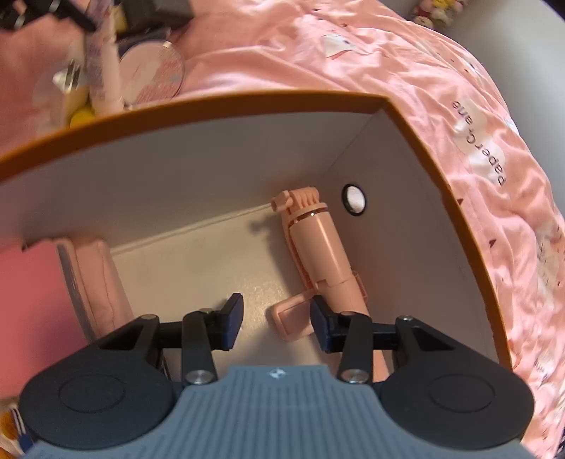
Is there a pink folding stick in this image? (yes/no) yes
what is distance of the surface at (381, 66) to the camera 30.8 centimeters
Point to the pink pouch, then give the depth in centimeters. (95, 275), 11.6 centimeters
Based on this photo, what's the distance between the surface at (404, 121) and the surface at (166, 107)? 11.5 centimeters
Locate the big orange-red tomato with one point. I can't spot any big orange-red tomato.
